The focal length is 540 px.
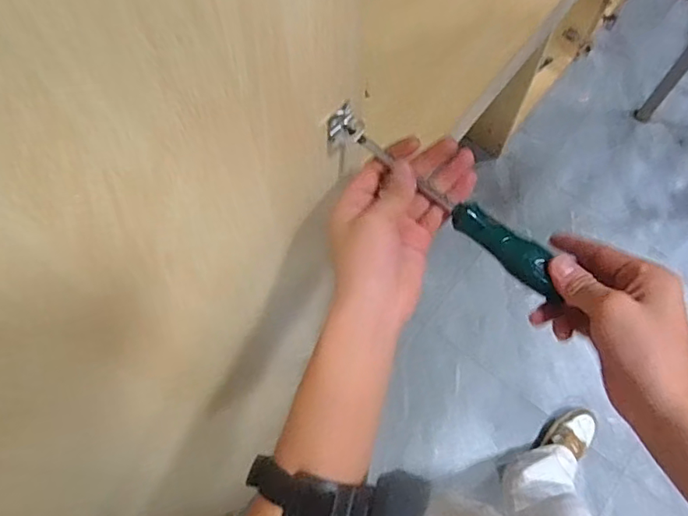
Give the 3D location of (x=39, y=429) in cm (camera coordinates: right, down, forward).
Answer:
(-18.4, 10.4, 33.9)

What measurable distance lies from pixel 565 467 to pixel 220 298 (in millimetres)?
1003

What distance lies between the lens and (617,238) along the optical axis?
4.874 feet

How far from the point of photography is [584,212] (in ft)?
5.038

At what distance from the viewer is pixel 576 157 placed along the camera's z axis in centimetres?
160.3

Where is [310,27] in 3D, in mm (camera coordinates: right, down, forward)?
(-18, -125, 295)

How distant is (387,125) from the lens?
795 mm

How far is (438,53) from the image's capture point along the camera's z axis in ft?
2.710

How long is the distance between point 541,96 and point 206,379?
1454mm

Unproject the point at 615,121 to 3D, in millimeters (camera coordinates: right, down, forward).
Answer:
(859, -429, 1646)

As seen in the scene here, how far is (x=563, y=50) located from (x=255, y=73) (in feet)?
5.064

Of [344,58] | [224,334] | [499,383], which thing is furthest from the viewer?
[499,383]

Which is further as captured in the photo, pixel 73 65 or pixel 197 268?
pixel 197 268

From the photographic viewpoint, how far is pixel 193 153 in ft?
0.934

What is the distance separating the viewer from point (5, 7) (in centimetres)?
16.9

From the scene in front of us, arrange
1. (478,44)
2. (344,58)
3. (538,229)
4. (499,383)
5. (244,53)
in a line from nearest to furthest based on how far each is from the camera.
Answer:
(244,53)
(344,58)
(478,44)
(499,383)
(538,229)

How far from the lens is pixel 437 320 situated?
4.520ft

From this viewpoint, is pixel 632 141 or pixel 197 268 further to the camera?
pixel 632 141

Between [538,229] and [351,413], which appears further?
[538,229]

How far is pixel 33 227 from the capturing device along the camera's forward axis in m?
0.232

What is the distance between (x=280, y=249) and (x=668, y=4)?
1815mm

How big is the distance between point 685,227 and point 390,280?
1.475 metres

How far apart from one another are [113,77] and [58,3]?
38 mm
